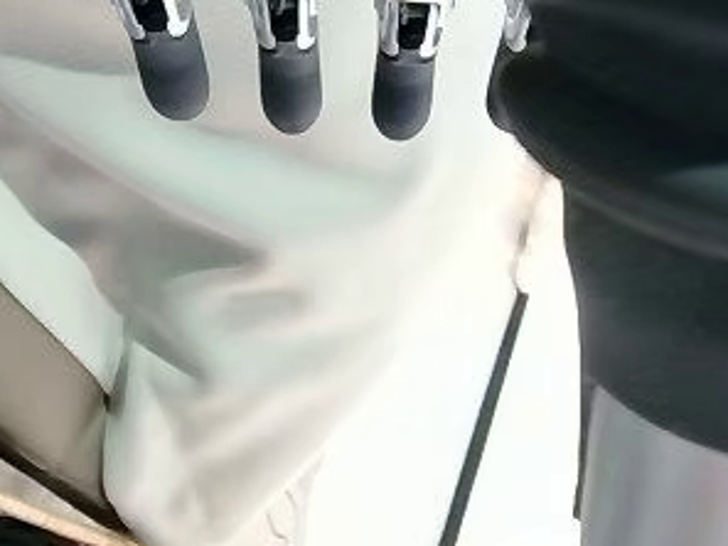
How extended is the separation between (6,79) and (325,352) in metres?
0.25

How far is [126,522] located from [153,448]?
90 mm

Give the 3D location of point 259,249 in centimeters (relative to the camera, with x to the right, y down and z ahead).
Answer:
(-5.4, -1.2, 40.5)

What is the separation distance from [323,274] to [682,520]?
14.72 inches

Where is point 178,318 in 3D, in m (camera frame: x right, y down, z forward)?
(-0.108, 0.027, 0.449)

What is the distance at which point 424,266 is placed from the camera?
0.48 meters

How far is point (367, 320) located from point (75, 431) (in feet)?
0.68

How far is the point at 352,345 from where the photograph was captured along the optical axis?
49.7cm

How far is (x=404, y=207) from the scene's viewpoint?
0.43 metres

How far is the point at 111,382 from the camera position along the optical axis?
1.634ft

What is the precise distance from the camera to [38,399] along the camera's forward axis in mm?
463

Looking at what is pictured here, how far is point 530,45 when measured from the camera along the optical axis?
0.06 metres

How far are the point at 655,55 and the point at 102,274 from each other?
0.42m

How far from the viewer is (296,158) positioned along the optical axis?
37.4 centimetres

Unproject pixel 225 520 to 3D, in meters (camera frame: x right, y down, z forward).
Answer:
(-0.108, 0.198, 0.603)

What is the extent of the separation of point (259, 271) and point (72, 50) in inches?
6.02

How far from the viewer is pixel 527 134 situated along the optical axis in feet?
0.21

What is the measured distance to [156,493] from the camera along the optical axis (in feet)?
1.82
